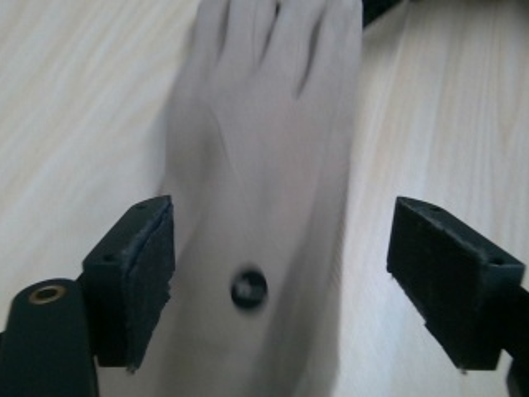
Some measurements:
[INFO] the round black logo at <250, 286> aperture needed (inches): 0.6
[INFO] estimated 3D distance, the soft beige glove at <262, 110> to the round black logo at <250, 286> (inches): 3.6
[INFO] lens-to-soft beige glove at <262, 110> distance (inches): 7.4
